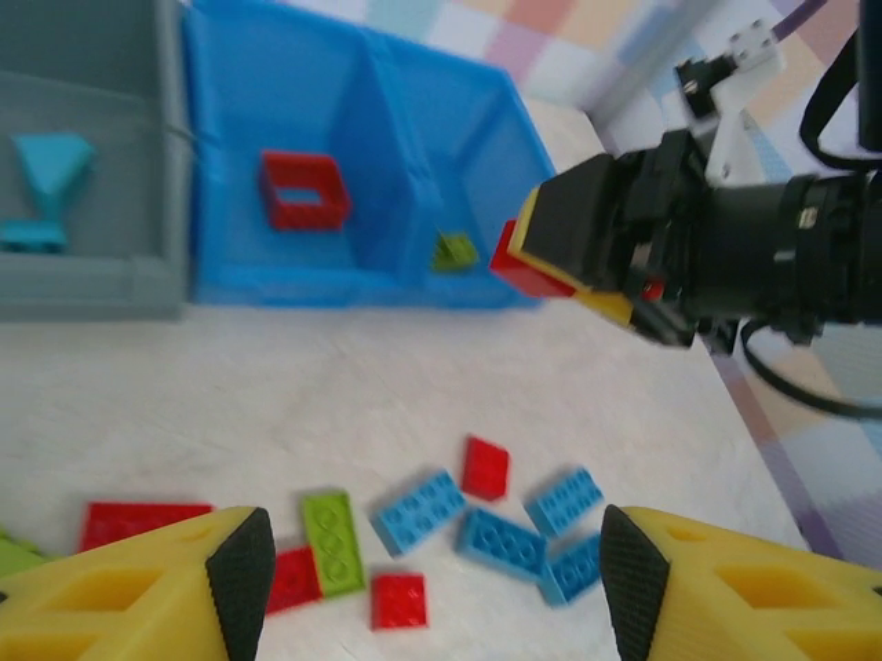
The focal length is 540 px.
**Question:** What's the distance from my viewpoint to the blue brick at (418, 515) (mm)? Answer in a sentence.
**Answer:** The distance from the camera to the blue brick at (418, 515) is 366 mm.

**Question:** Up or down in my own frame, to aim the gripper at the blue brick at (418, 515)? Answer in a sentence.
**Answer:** In the gripper's own frame, pointing straight at the blue brick at (418, 515) requires the gripper to move down.

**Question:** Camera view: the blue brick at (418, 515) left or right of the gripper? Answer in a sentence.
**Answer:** To bring the tool in line with the blue brick at (418, 515), nudge it left.

